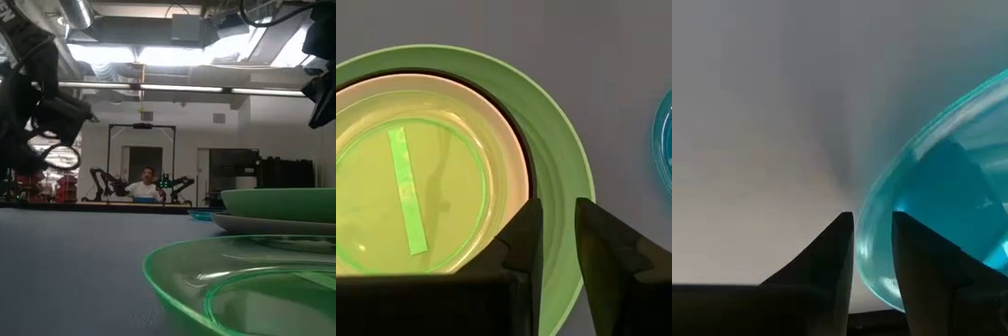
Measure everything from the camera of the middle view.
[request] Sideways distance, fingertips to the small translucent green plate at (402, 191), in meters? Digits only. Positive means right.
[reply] -0.111
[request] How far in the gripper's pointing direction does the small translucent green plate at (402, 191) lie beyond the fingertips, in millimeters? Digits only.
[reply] 120
